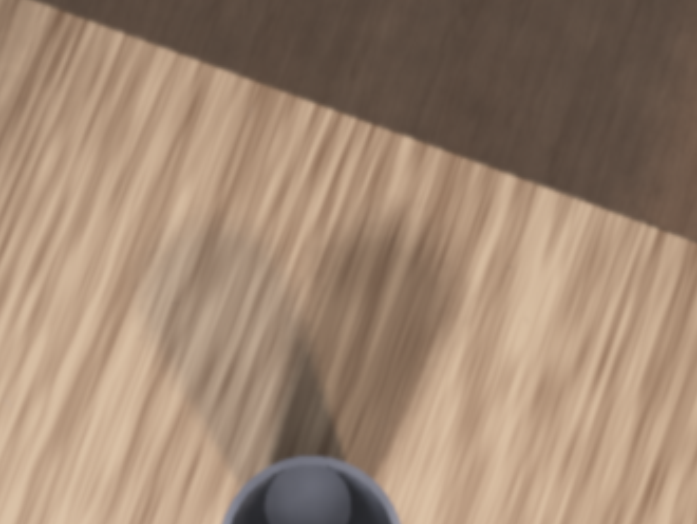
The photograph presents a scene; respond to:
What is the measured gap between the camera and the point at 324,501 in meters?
0.403

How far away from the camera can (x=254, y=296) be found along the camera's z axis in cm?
41.7

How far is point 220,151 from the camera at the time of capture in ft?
1.392

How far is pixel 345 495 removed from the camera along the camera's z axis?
404mm

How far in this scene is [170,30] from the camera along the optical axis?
121.1 cm

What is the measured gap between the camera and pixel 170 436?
1.332 ft

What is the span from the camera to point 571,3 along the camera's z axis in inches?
49.20

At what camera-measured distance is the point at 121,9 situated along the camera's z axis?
3.973ft
